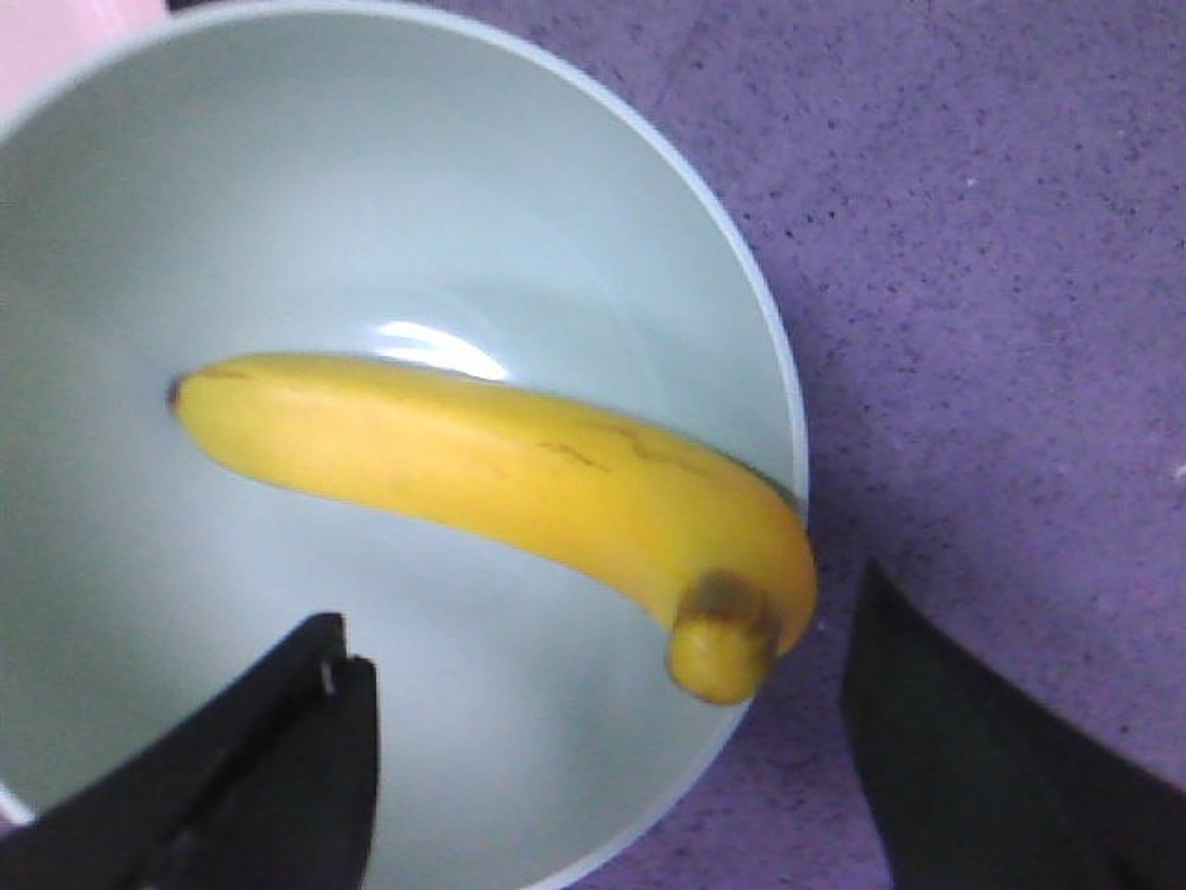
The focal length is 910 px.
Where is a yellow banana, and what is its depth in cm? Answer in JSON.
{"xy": [586, 486], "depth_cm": 21.6}
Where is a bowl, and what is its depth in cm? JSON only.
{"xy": [356, 177], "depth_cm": 24.7}
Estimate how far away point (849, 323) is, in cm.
32.0
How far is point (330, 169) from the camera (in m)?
0.243
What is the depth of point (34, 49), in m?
0.275
